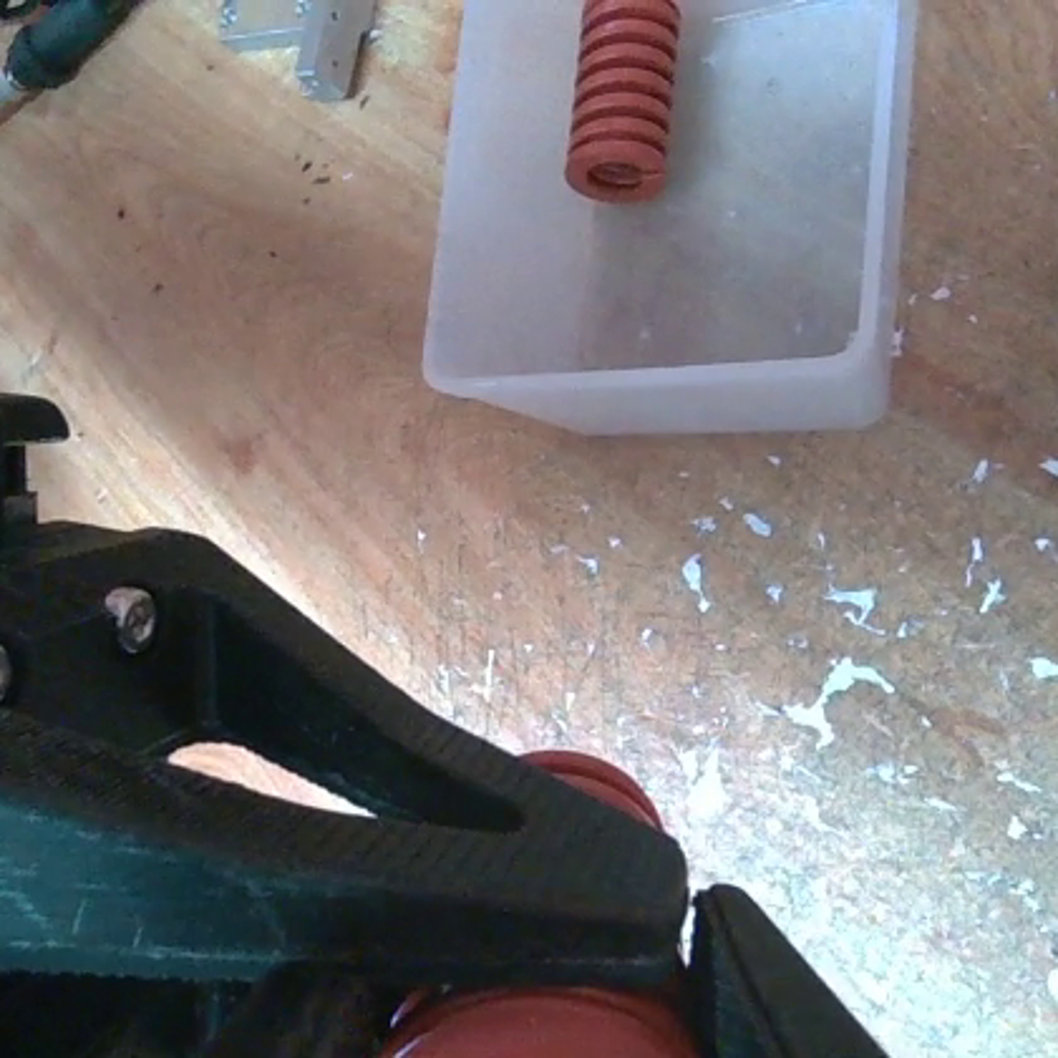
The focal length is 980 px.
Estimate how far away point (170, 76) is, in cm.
41.2
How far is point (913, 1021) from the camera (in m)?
0.24
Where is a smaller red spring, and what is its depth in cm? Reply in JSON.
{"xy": [620, 139], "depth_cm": 27.8}
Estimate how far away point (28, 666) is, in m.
0.09
